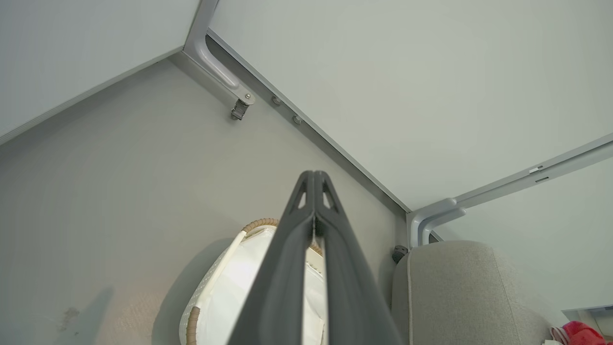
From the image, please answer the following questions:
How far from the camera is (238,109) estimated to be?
0.617 metres

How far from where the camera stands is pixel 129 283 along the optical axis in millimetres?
378

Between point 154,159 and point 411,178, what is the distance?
74.8 centimetres

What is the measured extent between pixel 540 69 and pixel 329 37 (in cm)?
48.5

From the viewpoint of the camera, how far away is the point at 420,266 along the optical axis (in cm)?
64.6

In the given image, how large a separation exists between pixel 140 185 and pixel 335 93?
0.524 metres

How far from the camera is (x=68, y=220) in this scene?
1.180 feet

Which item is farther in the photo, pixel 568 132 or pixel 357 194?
pixel 357 194

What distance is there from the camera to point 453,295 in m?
0.539

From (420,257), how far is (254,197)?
492 mm

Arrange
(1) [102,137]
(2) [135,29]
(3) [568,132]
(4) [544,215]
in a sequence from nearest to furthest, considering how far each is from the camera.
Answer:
(2) [135,29] < (1) [102,137] < (3) [568,132] < (4) [544,215]

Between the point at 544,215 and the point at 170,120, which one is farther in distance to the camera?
the point at 544,215

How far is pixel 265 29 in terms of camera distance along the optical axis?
598 mm

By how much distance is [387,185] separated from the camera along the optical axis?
85.8 centimetres

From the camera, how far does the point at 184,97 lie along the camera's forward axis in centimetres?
58.9

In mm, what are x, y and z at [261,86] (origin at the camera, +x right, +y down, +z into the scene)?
(-151, -292, 796)

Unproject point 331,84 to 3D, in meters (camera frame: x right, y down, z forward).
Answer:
(0.071, -0.247, 0.654)
